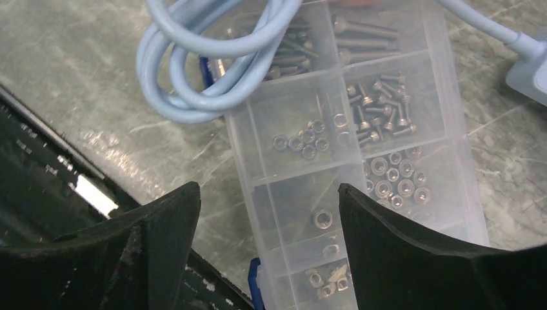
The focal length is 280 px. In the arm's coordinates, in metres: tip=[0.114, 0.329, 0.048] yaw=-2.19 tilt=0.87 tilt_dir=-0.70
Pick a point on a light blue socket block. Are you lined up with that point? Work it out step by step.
Light blue socket block: at (527, 75)
Where the gripper would land if lowered vertically: (264, 181)
Gap right in the image ≈ 0.162 m
Gap up in the image ≈ 0.067 m
Image right, in the arm's axes = (cos(yaw), sin(yaw)) = (cos(-2.19), sin(-2.19)) = (-0.580, -0.814)
Image up, in the arm's axes = (-sin(yaw), cos(yaw)) = (0.814, -0.580)
Move = gap right × image right + gap up × image up = 0.162 × (-0.580, -0.814) + 0.067 × (0.814, -0.580) = (-0.039, -0.171) m
Goal = tip + move = (0.114, 0.329) + (-0.039, -0.171) = (0.075, 0.158) m
Distance to move = √((-0.039)² + (-0.171)²) = 0.175 m
Lined up (within 0.02 m)? 0.175 ≥ 0.02, so no
